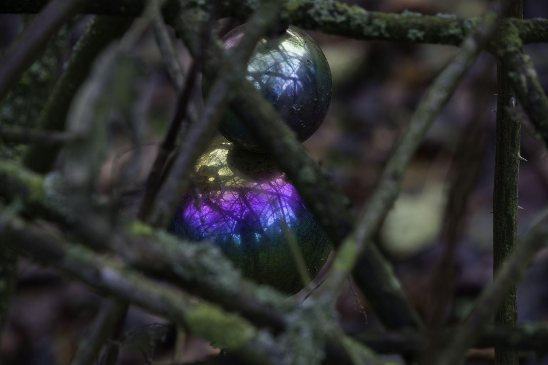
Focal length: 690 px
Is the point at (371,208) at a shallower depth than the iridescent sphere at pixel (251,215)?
yes
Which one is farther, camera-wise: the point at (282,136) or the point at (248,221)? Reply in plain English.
Given the point at (282,136) and the point at (248,221), the farther one from the lens is the point at (248,221).
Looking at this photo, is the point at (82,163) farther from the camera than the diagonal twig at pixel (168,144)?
no
